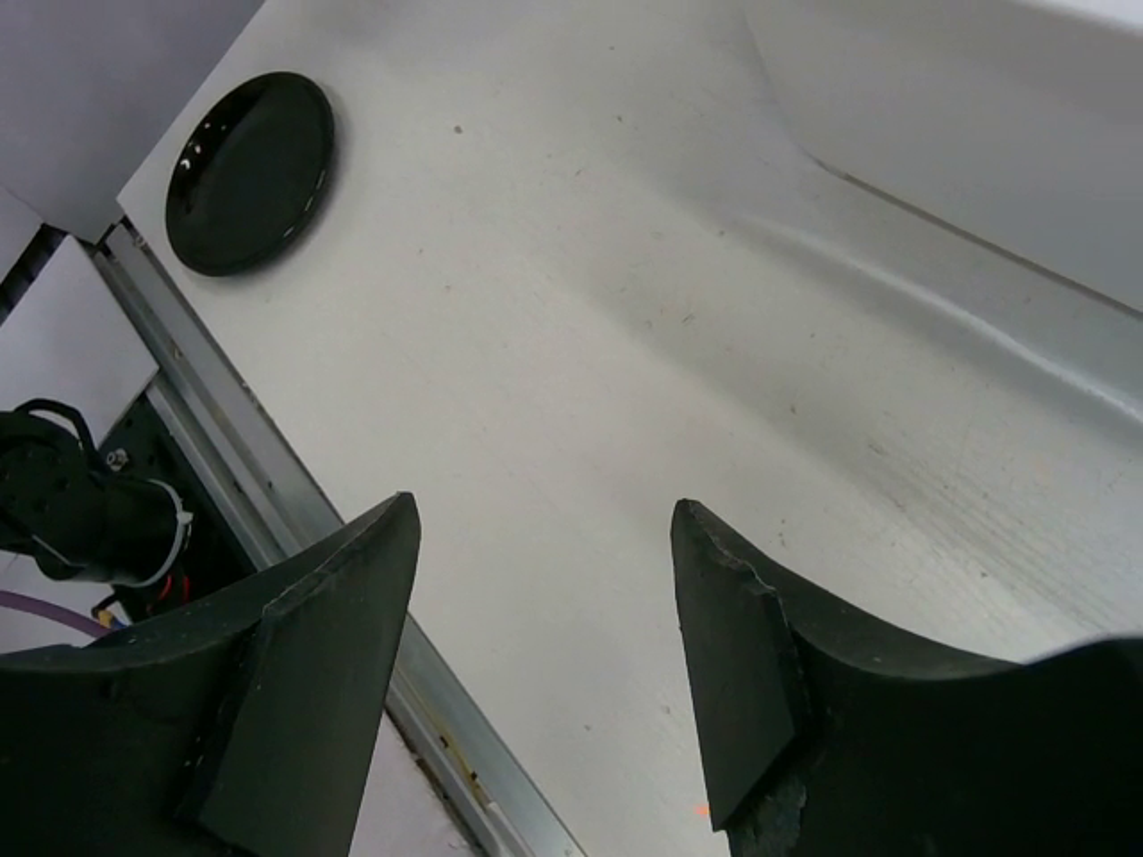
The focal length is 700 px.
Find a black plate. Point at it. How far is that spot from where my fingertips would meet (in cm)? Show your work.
Where the fingertips would meet: at (542, 517), depth ≈ 14.9 cm
Black plate: at (252, 170), depth ≈ 48.0 cm
Ahead = object depth - fingertip depth = 48.0 - 14.9 = 33.1 cm
Right of the fingertips ≈ -21.5 cm
Down from the fingertips ≈ -20.3 cm
Total distance = sqrt(ahead^2 + right^2 + down^2) = sqrt(33.1^2 + (-21.5)^2 + (-20.3)^2) = 44.4 cm
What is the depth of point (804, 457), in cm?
29.7
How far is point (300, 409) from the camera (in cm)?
42.3
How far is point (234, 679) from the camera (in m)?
0.071
